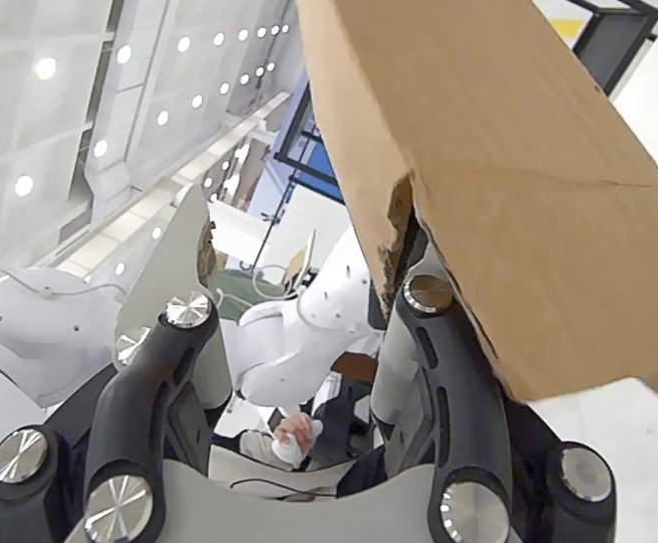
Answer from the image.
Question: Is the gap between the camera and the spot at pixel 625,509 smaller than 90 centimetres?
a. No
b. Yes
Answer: b

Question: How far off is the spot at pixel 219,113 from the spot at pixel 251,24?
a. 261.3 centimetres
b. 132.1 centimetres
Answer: b

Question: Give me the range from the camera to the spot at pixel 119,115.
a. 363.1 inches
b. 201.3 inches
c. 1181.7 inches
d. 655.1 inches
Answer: b

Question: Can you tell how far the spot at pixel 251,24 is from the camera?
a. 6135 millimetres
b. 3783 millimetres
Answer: a

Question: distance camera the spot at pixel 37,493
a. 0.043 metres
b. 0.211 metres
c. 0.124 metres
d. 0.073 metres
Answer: d

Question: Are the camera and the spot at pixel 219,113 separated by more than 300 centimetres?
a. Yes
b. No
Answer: a

